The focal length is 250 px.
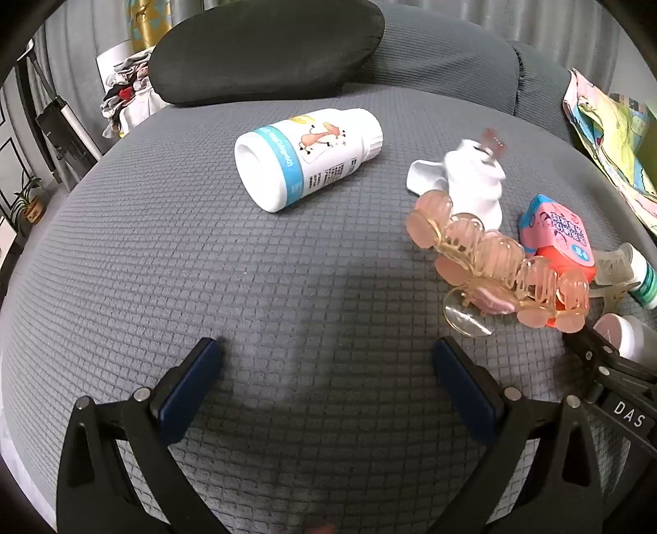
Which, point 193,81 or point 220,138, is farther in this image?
point 193,81

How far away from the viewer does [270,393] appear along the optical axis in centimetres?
8.9

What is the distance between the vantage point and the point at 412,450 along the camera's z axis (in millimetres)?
75

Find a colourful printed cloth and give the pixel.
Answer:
(608, 135)

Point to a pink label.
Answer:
(554, 235)

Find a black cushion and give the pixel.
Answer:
(262, 49)

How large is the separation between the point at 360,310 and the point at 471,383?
5.7 cm

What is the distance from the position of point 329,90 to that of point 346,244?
11.44 inches

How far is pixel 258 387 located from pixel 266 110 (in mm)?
292

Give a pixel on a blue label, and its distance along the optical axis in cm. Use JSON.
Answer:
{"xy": [285, 159], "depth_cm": 12.4}

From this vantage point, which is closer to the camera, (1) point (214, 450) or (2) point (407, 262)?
(1) point (214, 450)

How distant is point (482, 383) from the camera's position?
0.067m

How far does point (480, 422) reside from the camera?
0.059 meters

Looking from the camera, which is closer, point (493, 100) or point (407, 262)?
point (407, 262)

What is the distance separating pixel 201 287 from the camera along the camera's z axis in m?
0.116

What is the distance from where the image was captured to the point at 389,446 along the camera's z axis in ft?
0.252

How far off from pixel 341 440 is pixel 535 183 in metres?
0.281

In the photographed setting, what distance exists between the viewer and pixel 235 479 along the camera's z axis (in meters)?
0.068

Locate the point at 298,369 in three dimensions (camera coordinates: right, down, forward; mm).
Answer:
(-12, 39, 95)

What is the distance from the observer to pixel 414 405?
0.087 m

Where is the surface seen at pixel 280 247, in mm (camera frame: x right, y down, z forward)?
(-25, -12, 130)
